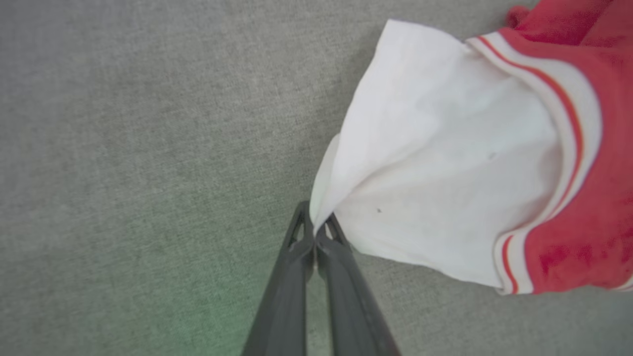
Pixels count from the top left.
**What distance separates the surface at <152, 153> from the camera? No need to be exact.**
The depth is 0.11m.

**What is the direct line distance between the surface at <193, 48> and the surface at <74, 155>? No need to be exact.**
Estimated: 0.07m.

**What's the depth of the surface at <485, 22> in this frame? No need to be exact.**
0.14m.

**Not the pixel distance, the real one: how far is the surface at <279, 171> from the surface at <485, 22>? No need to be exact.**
Roughly 0.15m in a straight line.

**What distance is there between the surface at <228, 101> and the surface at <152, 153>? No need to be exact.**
Just about 0.04m.

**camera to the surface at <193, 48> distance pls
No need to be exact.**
That's 0.12m.

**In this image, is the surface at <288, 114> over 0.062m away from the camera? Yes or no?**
yes

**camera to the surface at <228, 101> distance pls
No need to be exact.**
Estimated at 0.12m.

